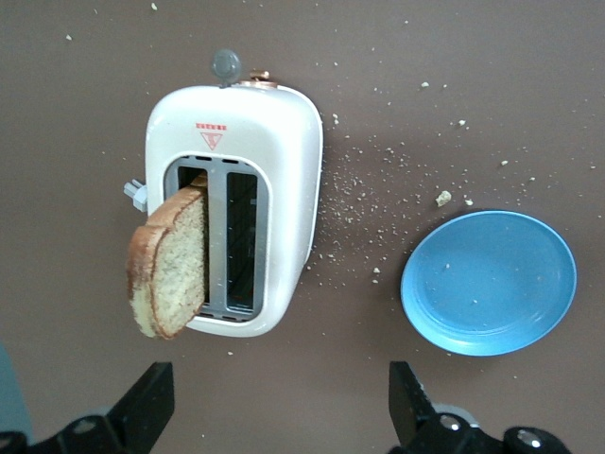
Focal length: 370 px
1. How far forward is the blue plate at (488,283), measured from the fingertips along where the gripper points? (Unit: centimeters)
I'd say 28.9 cm.
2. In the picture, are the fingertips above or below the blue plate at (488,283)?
In the picture, the fingertips are below the blue plate at (488,283).
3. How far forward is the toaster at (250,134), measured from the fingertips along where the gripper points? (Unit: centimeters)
I'd say 11.8 cm.
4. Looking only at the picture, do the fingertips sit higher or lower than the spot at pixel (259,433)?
The fingertips are higher in the picture.
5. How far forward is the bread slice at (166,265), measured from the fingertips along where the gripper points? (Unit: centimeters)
I'd say 10.3 cm.
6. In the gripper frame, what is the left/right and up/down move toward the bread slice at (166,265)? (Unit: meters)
Aligning the claw with the bread slice at (166,265) in the gripper's own frame takes 0.090 m to the left and 0.029 m up.
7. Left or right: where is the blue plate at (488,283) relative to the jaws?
Hmm, right.
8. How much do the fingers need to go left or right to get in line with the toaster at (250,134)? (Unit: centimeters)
Should be 3.0 cm to the left.
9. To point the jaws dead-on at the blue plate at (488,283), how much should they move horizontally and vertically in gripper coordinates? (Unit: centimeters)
The in-plane displacement from the gripper axis to the blue plate at (488,283) amounts to 23.7 cm to the right and 2.8 cm down.
